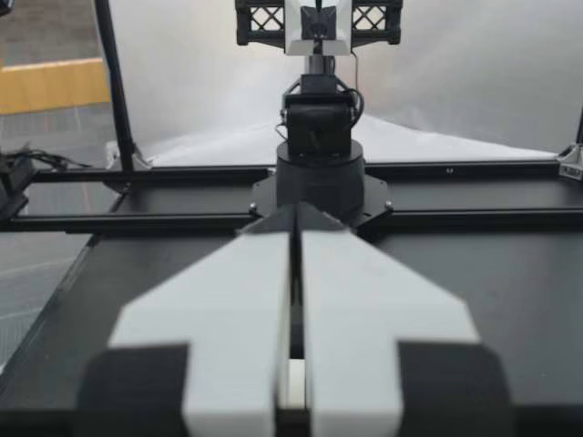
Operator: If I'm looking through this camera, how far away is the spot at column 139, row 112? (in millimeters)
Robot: 1167 millimeters.
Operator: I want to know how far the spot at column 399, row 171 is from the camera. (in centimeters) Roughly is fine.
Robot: 96 centimeters.
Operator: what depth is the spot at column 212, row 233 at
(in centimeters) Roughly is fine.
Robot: 81 centimeters.
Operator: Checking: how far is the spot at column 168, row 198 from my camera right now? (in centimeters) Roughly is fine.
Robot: 91 centimeters.
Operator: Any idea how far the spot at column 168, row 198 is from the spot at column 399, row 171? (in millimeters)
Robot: 379 millimeters.
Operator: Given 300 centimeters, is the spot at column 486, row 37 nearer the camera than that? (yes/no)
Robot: Yes.
